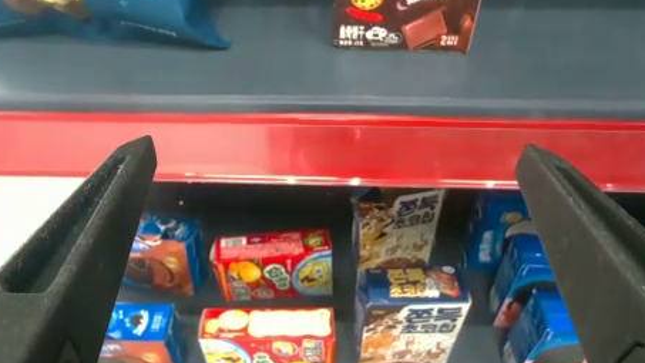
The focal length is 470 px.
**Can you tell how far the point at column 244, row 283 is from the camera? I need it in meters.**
approx. 0.626 meters

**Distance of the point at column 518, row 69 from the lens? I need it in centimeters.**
approx. 30.5 centimeters

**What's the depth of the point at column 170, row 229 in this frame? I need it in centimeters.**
approx. 62.0 centimeters

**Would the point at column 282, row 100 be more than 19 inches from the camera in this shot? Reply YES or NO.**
NO

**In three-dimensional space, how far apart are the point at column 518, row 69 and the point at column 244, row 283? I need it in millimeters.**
approx. 448 millimeters

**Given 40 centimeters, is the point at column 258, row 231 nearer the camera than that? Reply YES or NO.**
NO

